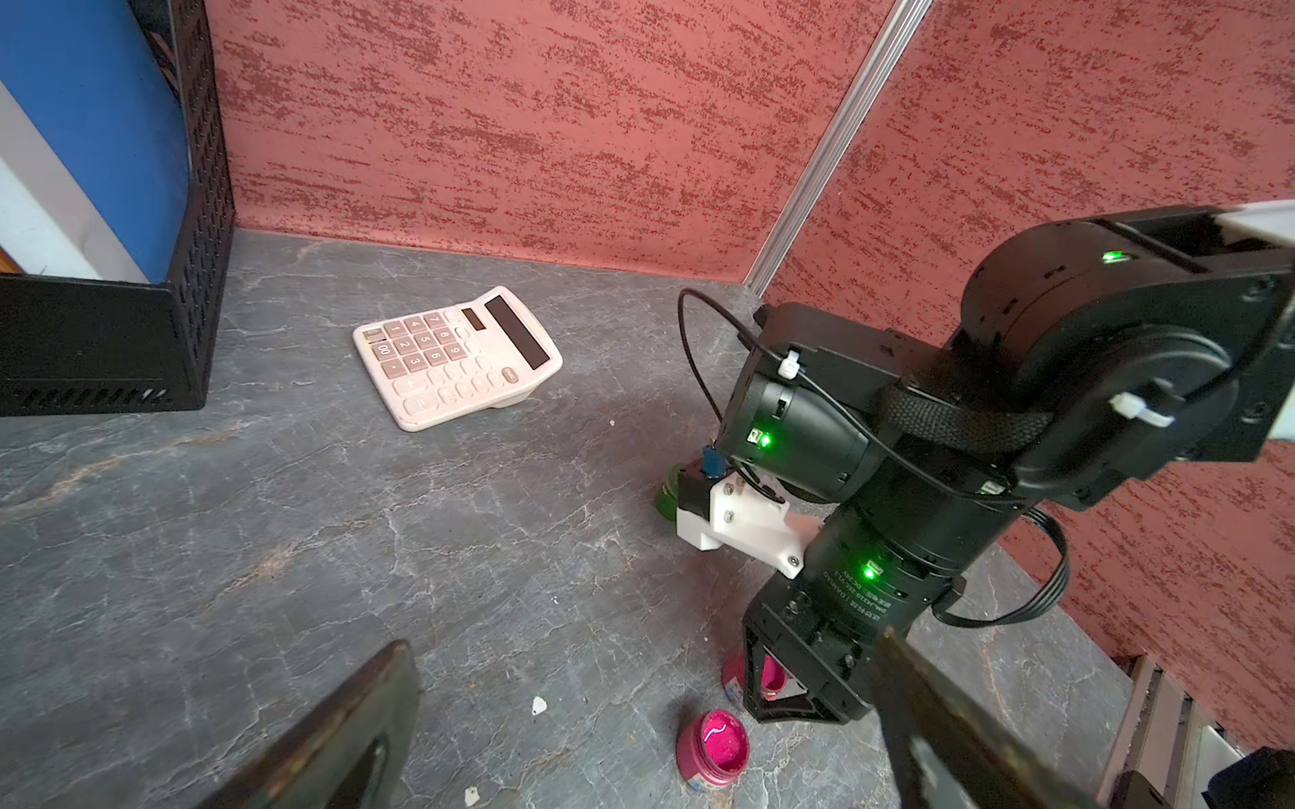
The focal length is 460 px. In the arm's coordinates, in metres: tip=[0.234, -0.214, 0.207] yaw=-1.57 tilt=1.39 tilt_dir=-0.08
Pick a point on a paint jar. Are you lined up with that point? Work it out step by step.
Paint jar: pixel (712, 751)
Where the gripper would land if lowered vertically: below the image
Error right in the image: about 0.116 m
Error up in the image: about 0.044 m
Image right, in the arm's axes = (cos(yaw), sin(yaw)) = (cos(-1.57), sin(-1.57)) = (0.001, -1.000)
Image up, in the arm's axes = (-sin(yaw), cos(yaw)) = (1.000, 0.001)
Move = error right * image right + error up * image up = 0.116 * (0.001, -1.000) + 0.044 * (1.000, 0.001) = (0.044, -0.116) m
Goal = tip + move = (0.234, -0.214) + (0.044, -0.116) = (0.278, -0.330) m
Distance to move = sqrt(0.044^2 + (-0.116)^2) = 0.124 m
Lined up (within 0.02 m)? 0.124 >= 0.02, so no
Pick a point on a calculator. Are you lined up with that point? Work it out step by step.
Calculator: pixel (452, 361)
Where the gripper would land if lowered vertically: below the image
Error right in the image: about -0.106 m
Error up in the image: about 0.287 m
Image right, in the arm's axes = (cos(yaw), sin(yaw)) = (cos(-1.57), sin(-1.57)) = (0.001, -1.000)
Image up, in the arm's axes = (-sin(yaw), cos(yaw)) = (1.000, 0.001)
Move = error right * image right + error up * image up = -0.106 * (0.001, -1.000) + 0.287 * (1.000, 0.001) = (0.287, 0.106) m
Goal = tip + move = (0.234, -0.214) + (0.287, 0.106) = (0.521, -0.108) m
Distance to move = sqrt(0.287^2 + 0.106^2) = 0.306 m
Lined up (within 0.02 m)? 0.306 >= 0.02, so no
